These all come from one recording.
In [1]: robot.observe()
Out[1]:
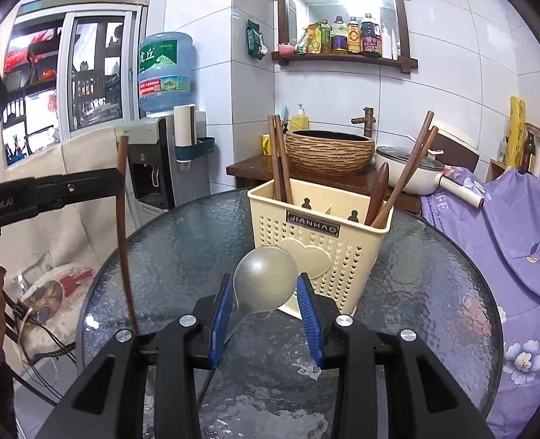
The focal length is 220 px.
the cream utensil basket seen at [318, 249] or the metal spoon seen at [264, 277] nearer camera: metal spoon
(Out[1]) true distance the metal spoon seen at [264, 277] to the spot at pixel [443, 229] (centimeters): 71
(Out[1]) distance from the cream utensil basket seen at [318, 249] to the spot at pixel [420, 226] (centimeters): 44
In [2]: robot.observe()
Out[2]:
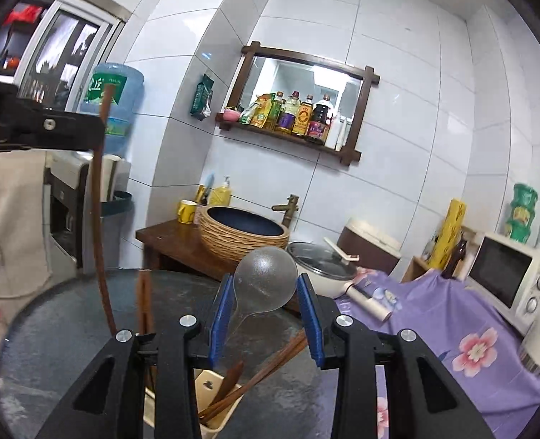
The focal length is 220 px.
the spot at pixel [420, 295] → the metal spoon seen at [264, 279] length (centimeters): 93
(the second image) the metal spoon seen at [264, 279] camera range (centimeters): 12
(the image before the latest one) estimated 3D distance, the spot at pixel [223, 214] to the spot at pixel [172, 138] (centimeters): 51
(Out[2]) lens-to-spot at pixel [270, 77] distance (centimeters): 104
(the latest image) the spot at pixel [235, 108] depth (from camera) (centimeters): 104
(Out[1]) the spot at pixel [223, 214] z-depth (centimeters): 52
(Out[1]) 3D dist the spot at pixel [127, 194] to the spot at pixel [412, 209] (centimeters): 128
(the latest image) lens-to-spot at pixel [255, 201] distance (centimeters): 116
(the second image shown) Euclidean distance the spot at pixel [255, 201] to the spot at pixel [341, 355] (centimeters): 111
